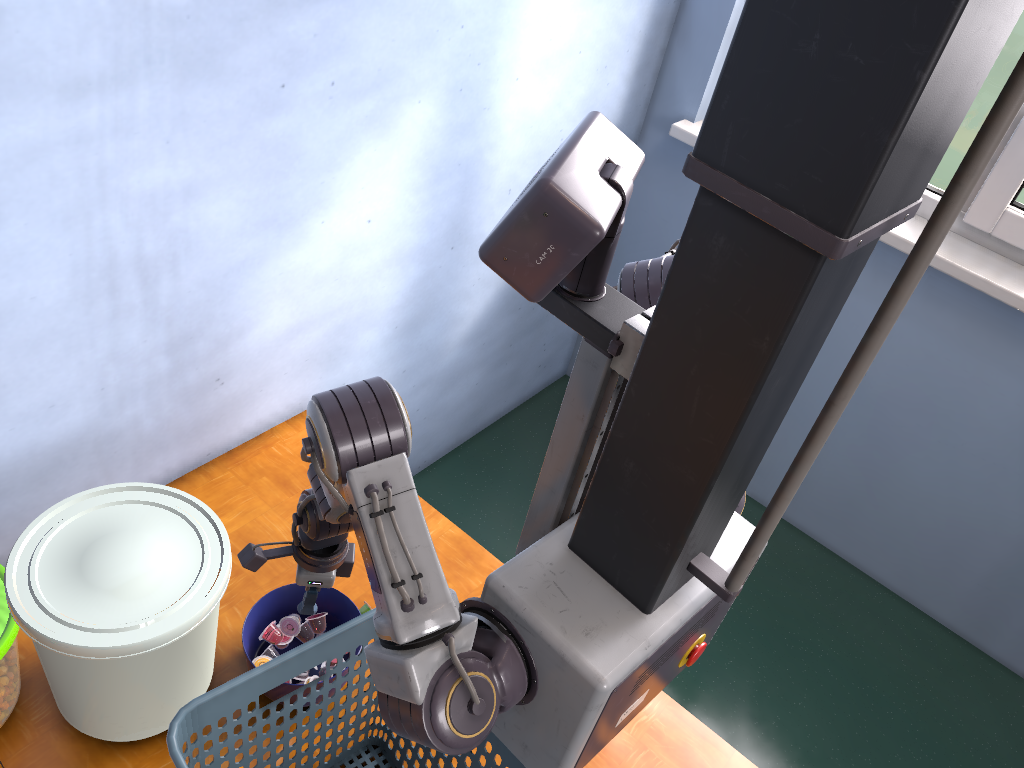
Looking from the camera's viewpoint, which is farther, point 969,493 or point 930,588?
point 930,588

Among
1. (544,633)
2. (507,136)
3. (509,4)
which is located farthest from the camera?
(507,136)

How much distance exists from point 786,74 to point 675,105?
1.674 metres

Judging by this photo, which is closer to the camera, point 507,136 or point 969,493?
point 507,136

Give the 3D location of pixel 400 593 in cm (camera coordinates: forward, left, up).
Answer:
(78.8, 9.9, -18.5)

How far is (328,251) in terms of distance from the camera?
60.81 inches

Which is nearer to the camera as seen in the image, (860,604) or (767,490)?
(860,604)

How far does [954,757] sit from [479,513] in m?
1.202

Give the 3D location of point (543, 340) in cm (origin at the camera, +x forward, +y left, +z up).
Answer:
(247.1, -8.7, 12.1)

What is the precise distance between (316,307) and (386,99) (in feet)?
1.273

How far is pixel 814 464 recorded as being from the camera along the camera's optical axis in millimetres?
2311

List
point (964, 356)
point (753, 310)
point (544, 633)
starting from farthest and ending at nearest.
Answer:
point (964, 356)
point (544, 633)
point (753, 310)

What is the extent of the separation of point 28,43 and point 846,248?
0.880 metres

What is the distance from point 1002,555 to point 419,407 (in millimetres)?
1412

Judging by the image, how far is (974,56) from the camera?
1.800 feet

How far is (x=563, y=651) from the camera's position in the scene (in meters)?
0.811

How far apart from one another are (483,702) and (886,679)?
5.348ft

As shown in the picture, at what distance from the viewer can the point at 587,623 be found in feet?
2.742

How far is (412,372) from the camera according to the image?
6.558 ft

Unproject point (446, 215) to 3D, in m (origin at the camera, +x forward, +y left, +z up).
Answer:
(1.768, 0.130, 0.334)

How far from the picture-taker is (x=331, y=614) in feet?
4.497

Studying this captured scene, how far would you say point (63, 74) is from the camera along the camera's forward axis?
1.013 metres

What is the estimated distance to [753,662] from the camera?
2056 millimetres
